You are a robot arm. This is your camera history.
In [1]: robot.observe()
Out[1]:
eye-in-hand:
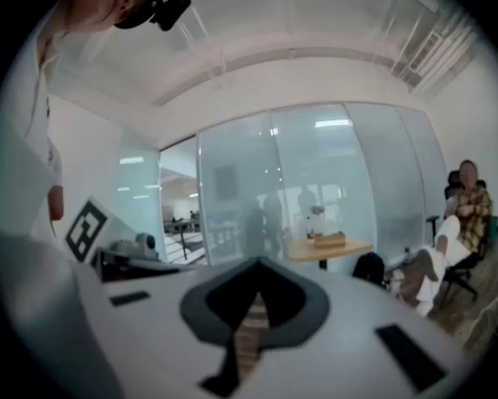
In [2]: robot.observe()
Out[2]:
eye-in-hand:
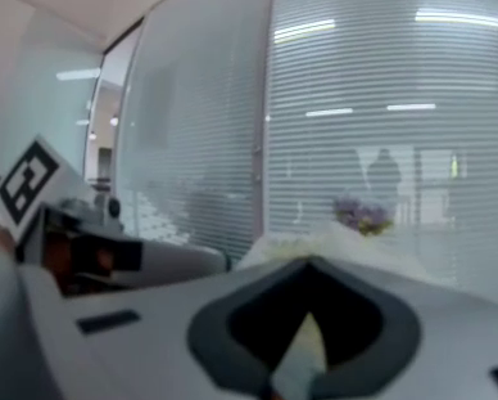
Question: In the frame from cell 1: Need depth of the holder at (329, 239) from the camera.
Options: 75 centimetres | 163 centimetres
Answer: 75 centimetres

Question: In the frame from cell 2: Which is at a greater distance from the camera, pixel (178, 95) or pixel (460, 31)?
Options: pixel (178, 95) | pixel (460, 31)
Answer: pixel (178, 95)

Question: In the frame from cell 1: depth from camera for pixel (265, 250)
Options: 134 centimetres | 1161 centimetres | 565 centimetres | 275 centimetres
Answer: 134 centimetres

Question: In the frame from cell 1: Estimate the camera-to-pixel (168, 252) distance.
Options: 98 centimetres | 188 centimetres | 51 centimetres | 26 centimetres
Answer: 188 centimetres

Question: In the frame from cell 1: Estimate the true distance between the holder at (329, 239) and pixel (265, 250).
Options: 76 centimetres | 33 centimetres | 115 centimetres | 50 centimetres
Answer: 76 centimetres

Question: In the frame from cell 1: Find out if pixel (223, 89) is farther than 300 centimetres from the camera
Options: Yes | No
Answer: No

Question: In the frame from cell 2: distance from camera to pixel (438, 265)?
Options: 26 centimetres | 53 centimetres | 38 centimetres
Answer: 38 centimetres

